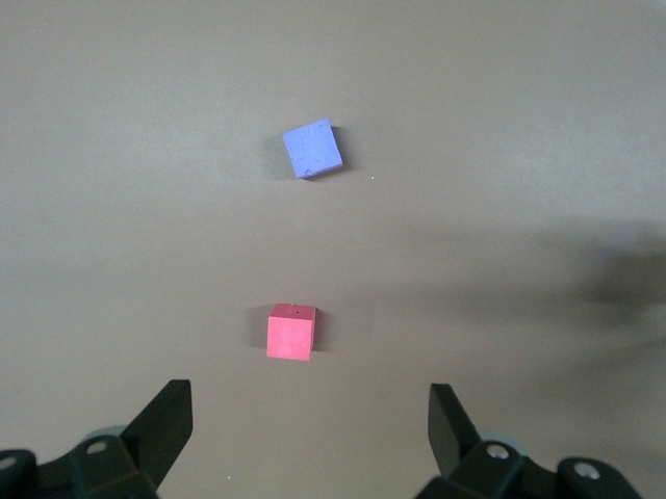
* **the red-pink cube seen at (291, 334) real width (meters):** 0.063
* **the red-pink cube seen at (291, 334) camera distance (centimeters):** 54.6
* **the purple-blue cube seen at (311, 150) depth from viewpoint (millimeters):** 506
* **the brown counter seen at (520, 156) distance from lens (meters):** 0.558
